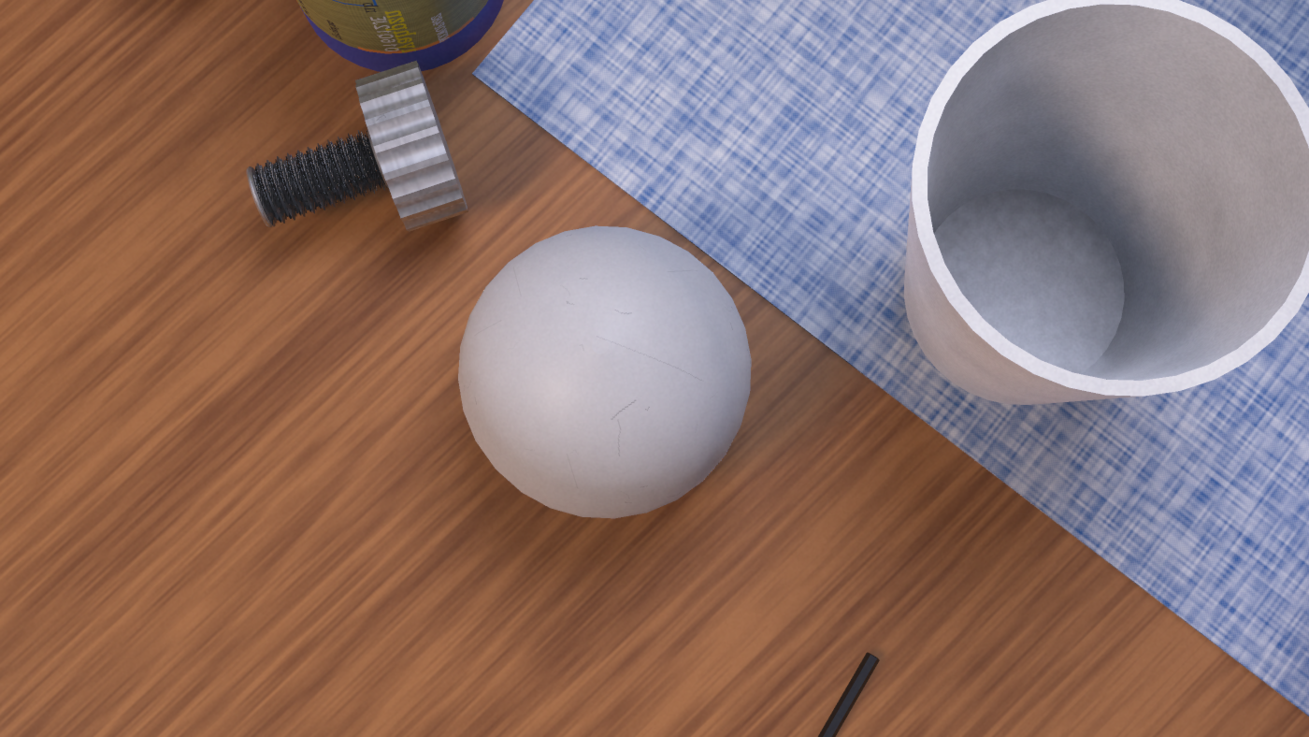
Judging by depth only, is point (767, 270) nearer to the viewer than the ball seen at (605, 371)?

no

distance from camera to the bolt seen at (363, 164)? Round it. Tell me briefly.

Approximately 41 cm.

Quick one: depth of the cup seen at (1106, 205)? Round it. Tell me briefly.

It's 41 cm away.

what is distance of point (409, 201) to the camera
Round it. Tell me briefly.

40 cm from the camera.

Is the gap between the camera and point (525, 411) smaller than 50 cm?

yes

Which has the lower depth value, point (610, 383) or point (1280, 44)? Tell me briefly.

I'd say point (610, 383).

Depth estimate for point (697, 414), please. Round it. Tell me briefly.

Estimated at 36 cm.

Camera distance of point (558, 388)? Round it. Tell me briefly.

Estimated at 36 cm.

